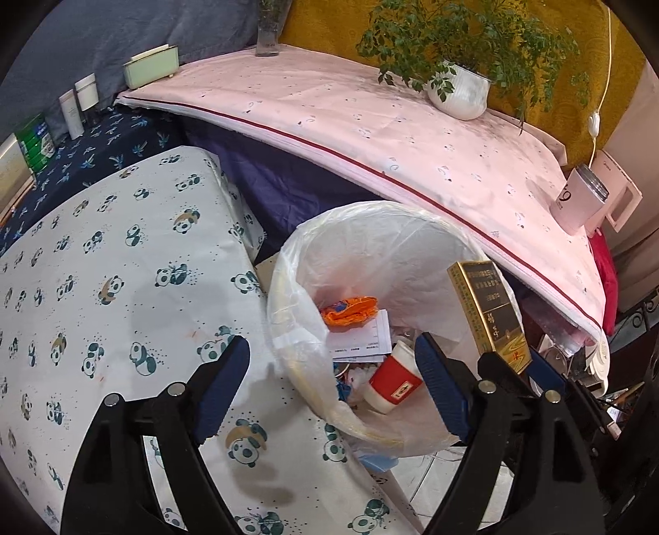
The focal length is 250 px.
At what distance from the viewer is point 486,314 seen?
5.73 inches

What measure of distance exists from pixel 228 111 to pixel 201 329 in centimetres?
35.6

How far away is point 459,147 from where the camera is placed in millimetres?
379

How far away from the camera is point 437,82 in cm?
43.6

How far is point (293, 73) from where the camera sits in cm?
52.8

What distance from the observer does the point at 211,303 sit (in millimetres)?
198

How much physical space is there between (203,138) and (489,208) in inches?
29.24

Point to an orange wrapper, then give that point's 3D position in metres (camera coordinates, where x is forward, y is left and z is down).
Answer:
(350, 310), at (0.326, -0.026, 0.056)

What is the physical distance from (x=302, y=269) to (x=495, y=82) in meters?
0.62

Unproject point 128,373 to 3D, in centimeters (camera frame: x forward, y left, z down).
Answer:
(14.9, 17.0, 9.0)

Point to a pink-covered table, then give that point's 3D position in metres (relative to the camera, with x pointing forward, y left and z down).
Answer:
(370, 131), at (0.338, -0.060, -0.202)

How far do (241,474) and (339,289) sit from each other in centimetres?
28.7

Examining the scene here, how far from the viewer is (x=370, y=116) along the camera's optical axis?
389 mm

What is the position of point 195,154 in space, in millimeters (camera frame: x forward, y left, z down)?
(329, 213, -177)

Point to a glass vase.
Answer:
(268,29)

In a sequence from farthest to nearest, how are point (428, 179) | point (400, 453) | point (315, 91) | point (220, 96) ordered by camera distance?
point (315, 91) > point (220, 96) > point (428, 179) > point (400, 453)

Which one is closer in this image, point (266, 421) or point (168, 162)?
point (266, 421)

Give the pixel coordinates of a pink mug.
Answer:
(577,202)

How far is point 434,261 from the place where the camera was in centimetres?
31.2

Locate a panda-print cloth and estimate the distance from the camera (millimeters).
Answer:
[115, 296], 184 millimeters

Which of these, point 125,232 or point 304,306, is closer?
point 304,306

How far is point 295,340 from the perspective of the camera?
16.9cm

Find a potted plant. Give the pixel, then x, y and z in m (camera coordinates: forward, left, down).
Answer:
(457,90), at (0.424, -0.293, -0.406)
